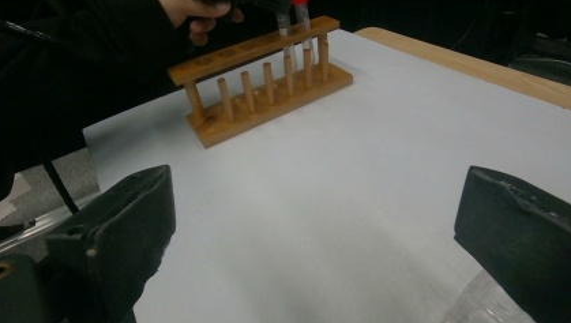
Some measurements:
Find the depth of pixel x=431, y=226.
1. 58 millimeters 2. 123 millimeters 3. 260 millimeters 4. 27 millimeters
Answer: 3
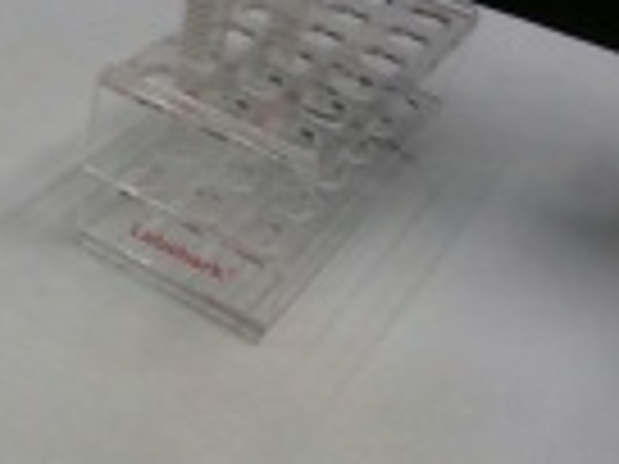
Find the depth of the rack near x=279, y=152.
1. 306 millimeters 2. 176 millimeters
Answer: 1
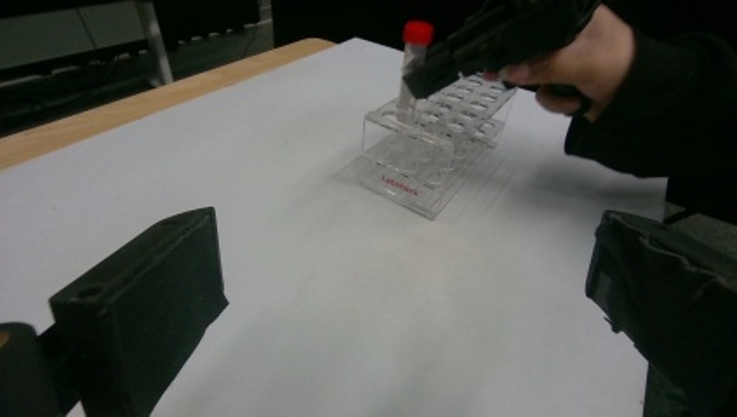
Find the depth of pixel x=94, y=225.
1. 474 millimeters 2. 289 millimeters
Answer: 2
